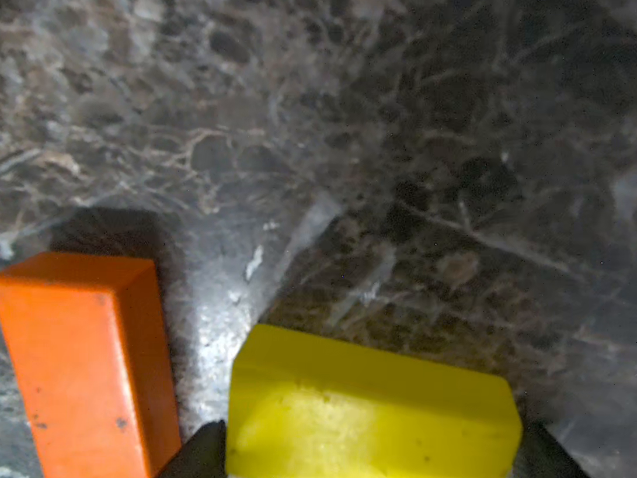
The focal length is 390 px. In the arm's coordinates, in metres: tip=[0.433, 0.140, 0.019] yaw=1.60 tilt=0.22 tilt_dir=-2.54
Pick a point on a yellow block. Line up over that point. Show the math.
Yellow block: pixel (366, 428)
Where the gripper would land: (365, 442)
Error right in the picture ≈ 0.001 m
Error up in the picture ≈ 0.013 m
Picture right, in the arm's axes = (cos(yaw), sin(yaw)) = (cos(1.60), sin(1.60)) = (-0.029, 1.000)
Picture up, in the arm's axes = (-sin(yaw), cos(yaw)) = (-1.000, -0.029)
Move = error right × picture right + error up × picture up = 0.001 × (-0.029, 1.000) + 0.013 × (-1.000, -0.029) = (-0.013, 0.001) m
Target = tip + move = (0.433, 0.140) + (-0.013, 0.001) = (0.420, 0.141) m
Length of the move = √((-0.013)² + 0.001²) = 0.013 m
Lined up before moving (within 0.02 m)? 0.013 < 0.02, so yes
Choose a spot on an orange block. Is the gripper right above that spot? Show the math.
Orange block: pixel (78, 306)
Where the gripper would land: (365, 442)
Error right in the picture ≈ -0.058 m
Error up in the picture ≈ 0.036 m
Picture right, in the arm's axes = (cos(yaw), sin(yaw)) = (cos(1.60), sin(1.60)) = (-0.029, 1.000)
Picture up, in the arm's axes = (-sin(yaw), cos(yaw)) = (-1.000, -0.029)
Move = error right × picture right + error up × picture up = -0.058 × (-0.029, 1.000) + 0.036 × (-1.000, -0.029) = (-0.034, -0.059) m
Target = tip + move = (0.433, 0.140) + (-0.034, -0.059) = (0.399, 0.081) m
Length of the move = √((-0.034)² + (-0.059)²) = 0.068 m
Lined up (within 0.02 m)? 0.068 ≥ 0.02, so no
